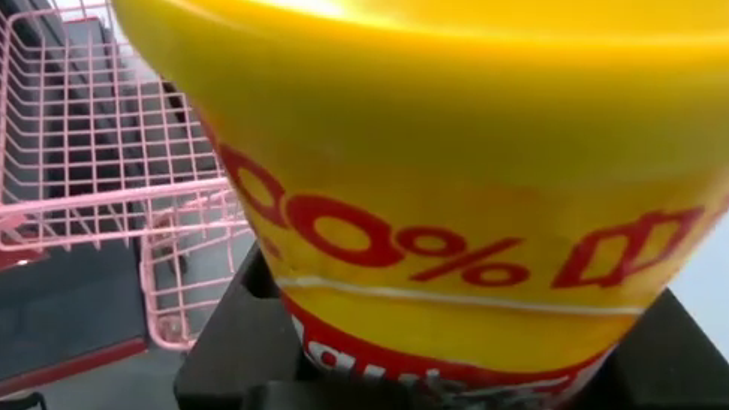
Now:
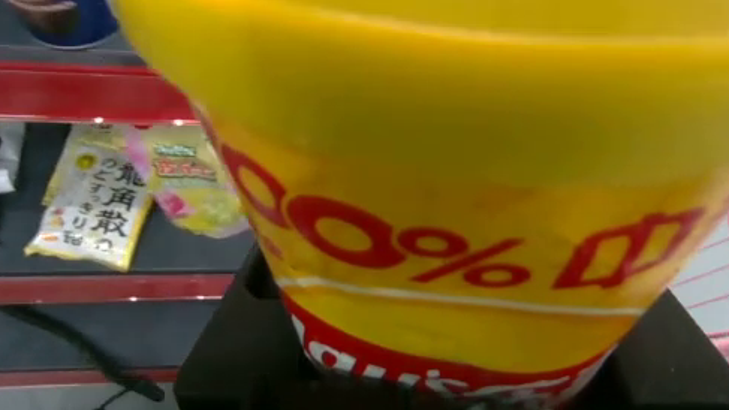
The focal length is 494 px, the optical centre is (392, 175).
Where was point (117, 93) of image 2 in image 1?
out of view
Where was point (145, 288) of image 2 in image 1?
out of view
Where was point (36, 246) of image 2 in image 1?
out of view
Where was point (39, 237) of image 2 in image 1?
out of view
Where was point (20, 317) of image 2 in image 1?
out of view
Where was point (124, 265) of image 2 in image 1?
out of view
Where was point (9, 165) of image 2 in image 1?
out of view
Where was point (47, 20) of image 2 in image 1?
out of view
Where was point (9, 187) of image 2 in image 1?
out of view
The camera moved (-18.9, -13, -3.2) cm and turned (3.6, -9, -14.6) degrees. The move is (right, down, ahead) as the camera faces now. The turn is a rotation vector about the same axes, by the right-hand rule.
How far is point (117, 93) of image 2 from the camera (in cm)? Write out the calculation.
Same point in image 1: out of view, so can't triangulate
Depth by eye ≈ 31.6 cm
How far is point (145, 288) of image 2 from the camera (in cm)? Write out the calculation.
Same point in image 1: out of view, so can't triangulate
Depth by eye ≈ 67.3 cm
